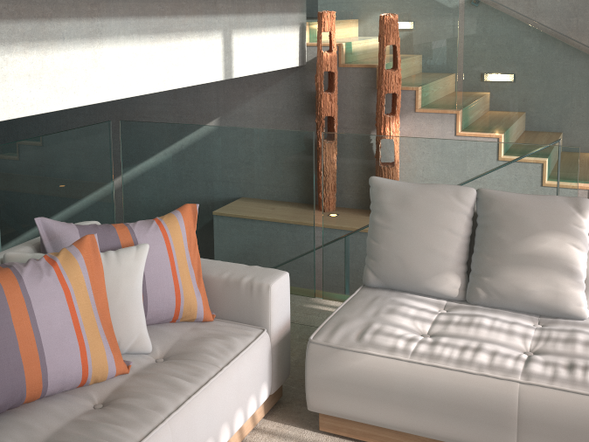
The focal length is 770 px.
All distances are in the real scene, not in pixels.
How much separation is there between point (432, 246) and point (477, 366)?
720 mm

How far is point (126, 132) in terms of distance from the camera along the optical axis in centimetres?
484

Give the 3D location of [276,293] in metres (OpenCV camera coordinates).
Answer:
(-0.07, 0.29, 3.20)

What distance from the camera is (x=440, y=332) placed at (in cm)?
317

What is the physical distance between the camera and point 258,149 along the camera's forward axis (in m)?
4.50

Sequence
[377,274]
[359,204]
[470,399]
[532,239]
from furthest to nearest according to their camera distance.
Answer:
1. [359,204]
2. [377,274]
3. [532,239]
4. [470,399]

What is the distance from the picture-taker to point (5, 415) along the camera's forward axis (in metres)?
2.48

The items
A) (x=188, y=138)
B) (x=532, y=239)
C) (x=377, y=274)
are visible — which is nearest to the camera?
(x=532, y=239)

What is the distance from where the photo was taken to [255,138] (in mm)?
4489

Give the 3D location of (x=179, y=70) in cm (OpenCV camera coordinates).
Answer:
(-69, -91, 457)

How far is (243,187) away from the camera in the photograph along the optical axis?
15.1 feet

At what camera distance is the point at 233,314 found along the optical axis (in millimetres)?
3239

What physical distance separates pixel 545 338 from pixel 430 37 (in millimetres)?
3489

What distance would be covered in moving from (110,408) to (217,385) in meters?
0.40

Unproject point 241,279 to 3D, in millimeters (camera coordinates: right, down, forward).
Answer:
(-217, 238, 3201)

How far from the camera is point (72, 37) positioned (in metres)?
3.63

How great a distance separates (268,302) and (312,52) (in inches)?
143

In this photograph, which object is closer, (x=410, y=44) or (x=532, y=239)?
(x=532, y=239)

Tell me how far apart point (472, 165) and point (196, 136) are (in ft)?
5.39

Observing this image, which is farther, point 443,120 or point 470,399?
point 443,120

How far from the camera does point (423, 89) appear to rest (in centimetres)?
617

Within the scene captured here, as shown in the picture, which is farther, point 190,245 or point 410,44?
point 410,44

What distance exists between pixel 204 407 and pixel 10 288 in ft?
2.50
